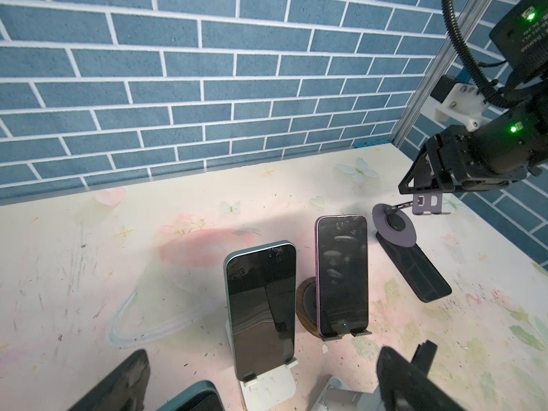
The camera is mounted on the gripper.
Prompt: What's the approach distance from the fingertips to the white stand at column 271, row 388?
Response: approx. 102mm

Prompt: need to line up on the white stand at column 271, row 388, how much each way
Response: 11mm to the right / 211mm down

Prompt: Tell the distance of the fingers tips to the black phone at column 426, row 281.
Response: approx. 437mm

